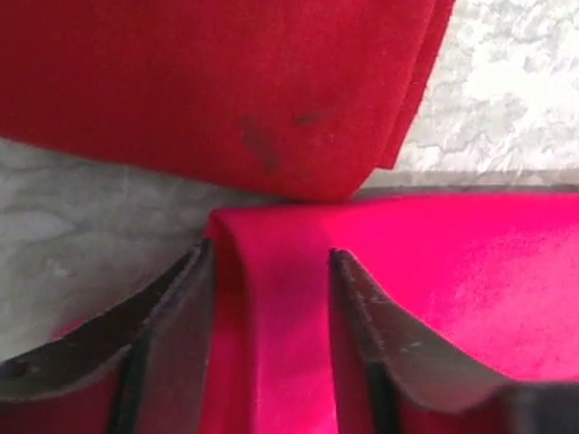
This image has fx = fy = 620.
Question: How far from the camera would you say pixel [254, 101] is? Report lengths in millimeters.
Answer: 136 mm

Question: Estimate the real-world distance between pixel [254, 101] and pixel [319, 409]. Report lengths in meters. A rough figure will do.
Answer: 0.09 m

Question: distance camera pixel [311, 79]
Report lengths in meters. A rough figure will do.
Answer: 0.14 m

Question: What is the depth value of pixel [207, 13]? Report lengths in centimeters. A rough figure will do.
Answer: 12 cm

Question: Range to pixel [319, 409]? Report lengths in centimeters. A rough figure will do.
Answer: 17 cm

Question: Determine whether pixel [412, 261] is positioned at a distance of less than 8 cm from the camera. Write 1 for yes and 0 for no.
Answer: 0

